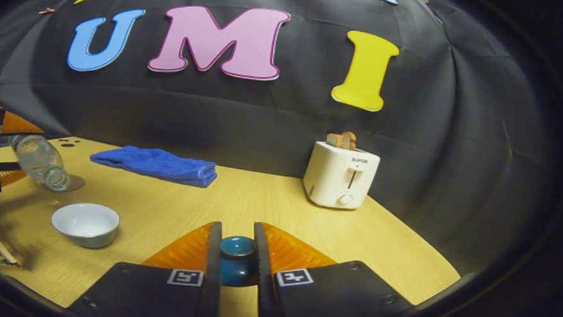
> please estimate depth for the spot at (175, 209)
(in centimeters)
Approximately 32.9 centimeters.
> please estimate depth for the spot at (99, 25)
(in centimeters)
Approximately 38.9 centimeters.
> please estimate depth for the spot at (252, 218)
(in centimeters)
Approximately 37.1 centimeters.
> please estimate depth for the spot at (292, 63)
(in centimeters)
Approximately 56.1 centimeters.
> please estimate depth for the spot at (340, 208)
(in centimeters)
Approximately 49.3 centimeters.
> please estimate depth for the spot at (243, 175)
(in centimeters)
Approximately 62.1 centimeters.
